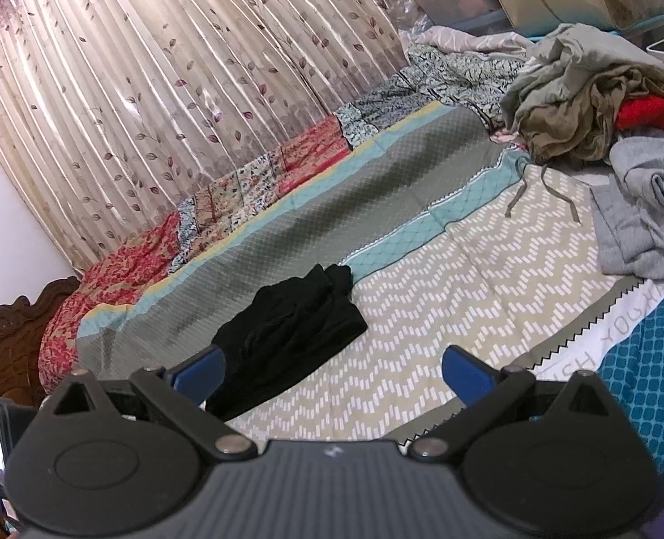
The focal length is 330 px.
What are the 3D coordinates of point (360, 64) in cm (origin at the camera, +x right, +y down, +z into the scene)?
(12.1, -87.3, 122.4)

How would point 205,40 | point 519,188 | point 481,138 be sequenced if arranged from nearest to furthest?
point 519,188 < point 481,138 < point 205,40

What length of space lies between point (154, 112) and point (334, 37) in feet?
2.689

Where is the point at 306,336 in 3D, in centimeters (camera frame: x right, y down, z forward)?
(-3.6, 9.1, 45.1)

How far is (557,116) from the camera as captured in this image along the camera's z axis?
34.3 centimetres

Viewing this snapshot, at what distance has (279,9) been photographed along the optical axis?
104.6cm

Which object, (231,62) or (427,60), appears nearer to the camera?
(427,60)

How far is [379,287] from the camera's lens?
1.571 feet

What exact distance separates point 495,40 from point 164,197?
4.549 ft

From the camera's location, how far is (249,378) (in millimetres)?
453

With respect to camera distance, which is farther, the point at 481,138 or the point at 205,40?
the point at 205,40

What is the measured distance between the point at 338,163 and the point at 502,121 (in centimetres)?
39.4

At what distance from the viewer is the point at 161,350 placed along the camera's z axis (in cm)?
78.7

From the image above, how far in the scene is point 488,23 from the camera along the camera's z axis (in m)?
0.664

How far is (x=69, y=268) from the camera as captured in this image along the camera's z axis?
53.69 inches

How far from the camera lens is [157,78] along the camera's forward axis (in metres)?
1.101

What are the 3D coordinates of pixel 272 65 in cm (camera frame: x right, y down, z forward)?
(-24.4, -83.5, 117.3)

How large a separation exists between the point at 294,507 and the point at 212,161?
145.2 centimetres

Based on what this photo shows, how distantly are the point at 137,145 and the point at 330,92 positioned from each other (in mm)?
873

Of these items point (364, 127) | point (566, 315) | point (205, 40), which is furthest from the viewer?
point (205, 40)

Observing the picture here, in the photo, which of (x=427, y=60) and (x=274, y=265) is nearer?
(x=274, y=265)

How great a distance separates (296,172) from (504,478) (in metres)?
0.958

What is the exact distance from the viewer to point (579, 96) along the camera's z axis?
0.980ft
